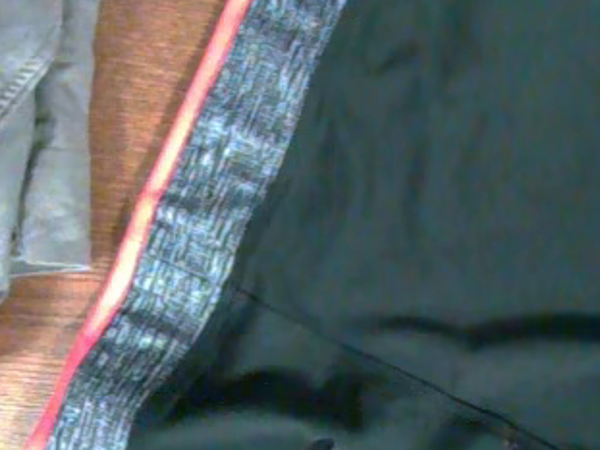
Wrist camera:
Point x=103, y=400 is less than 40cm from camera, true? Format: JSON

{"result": true}

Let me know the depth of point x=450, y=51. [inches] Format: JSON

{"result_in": 10.6}

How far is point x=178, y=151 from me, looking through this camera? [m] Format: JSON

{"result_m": 0.272}

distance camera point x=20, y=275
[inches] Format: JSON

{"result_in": 10.9}

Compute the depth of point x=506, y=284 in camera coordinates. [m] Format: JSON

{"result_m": 0.267}

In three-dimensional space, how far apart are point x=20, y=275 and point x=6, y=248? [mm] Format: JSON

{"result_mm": 27}

